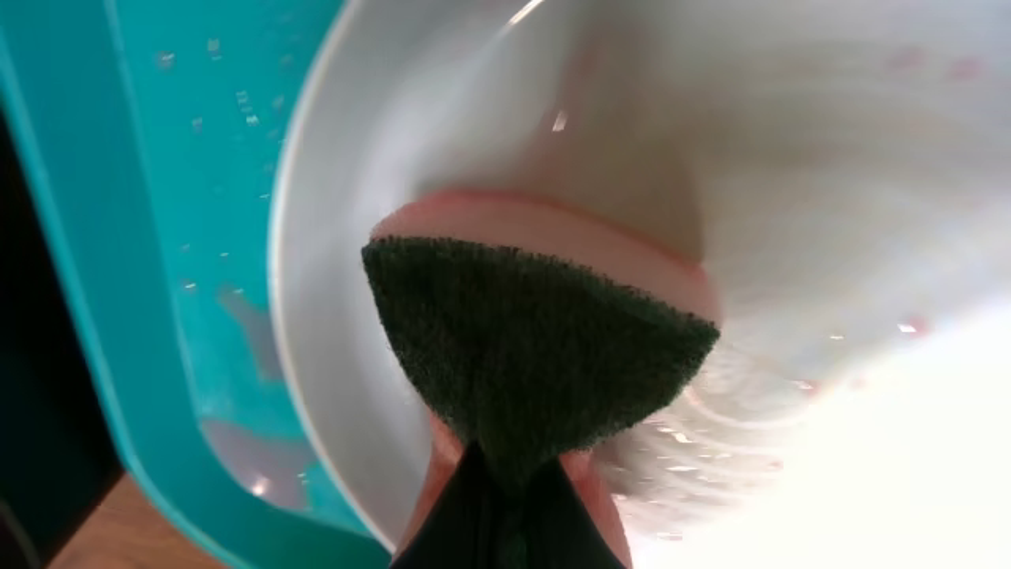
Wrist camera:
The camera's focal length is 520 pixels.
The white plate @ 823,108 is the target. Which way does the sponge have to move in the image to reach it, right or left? right
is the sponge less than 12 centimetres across yes
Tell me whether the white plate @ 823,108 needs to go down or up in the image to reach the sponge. down
